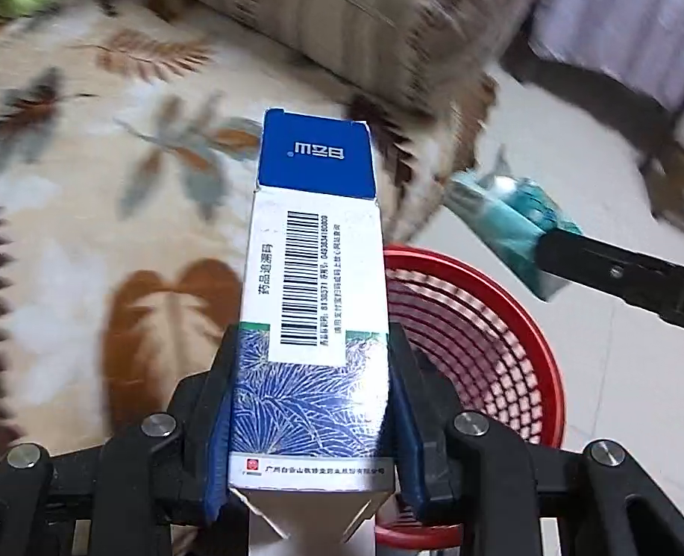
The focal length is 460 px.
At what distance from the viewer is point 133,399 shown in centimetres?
23.3

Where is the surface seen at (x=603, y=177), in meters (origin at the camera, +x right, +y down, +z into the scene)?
(0.895, -0.310, 1.350)

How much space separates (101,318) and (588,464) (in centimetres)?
25.8

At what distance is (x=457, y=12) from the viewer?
13.55 inches

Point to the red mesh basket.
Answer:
(474, 319)

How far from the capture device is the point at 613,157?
1.469 meters

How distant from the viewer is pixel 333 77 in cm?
47.8

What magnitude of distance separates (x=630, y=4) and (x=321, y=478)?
6.161 ft

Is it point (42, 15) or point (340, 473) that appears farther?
point (42, 15)

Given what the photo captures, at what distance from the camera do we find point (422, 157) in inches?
18.00

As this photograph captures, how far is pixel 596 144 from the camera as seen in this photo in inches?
58.59

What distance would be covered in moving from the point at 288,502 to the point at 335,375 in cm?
2.8

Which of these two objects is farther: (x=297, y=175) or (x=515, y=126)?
(x=515, y=126)

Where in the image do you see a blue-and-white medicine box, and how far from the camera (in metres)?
(314, 289), 0.101 metres

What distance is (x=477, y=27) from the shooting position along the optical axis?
1.157ft

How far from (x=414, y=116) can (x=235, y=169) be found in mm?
221

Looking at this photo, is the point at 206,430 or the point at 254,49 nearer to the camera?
the point at 206,430

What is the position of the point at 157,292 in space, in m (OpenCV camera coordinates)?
(-0.115, 0.011, 0.270)

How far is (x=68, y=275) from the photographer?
10.01 inches
